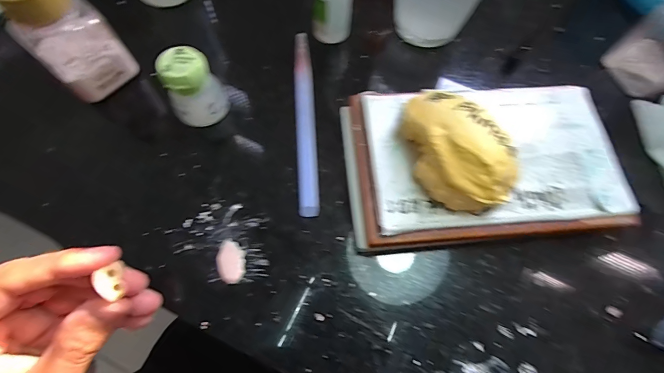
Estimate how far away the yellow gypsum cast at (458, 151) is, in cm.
17.6
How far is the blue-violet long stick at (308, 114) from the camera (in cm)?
22.4
